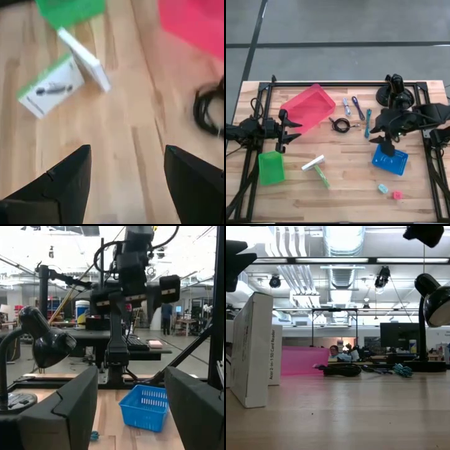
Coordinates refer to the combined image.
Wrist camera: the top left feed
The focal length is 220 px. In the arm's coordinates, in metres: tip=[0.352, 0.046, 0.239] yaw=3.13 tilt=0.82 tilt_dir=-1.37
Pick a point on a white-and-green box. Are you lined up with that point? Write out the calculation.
White-and-green box: pixel (57, 83)
Spot straight below the gripper: (155, 198)
Error right in the image ≈ -0.152 m
Error up in the image ≈ 0.187 m
Image right, in the arm's axes = (cos(yaw), sin(yaw)) = (cos(3.13), sin(3.13)) = (-1.000, 0.012)
Image up, in the arm's axes = (-sin(yaw), cos(yaw)) = (-0.012, -1.000)
Move = error right × image right + error up × image up = -0.152 × (-1.000, 0.012) + 0.187 × (-0.012, -1.000) = (0.150, -0.189) m
New position = tip + move = (0.352, 0.046) + (0.150, -0.189) = (0.502, -0.143) m
Distance to move = √(0.150² + (-0.189)²) = 0.241 m
Lined up (within 0.02 m)? 0.241 ≥ 0.02, so no
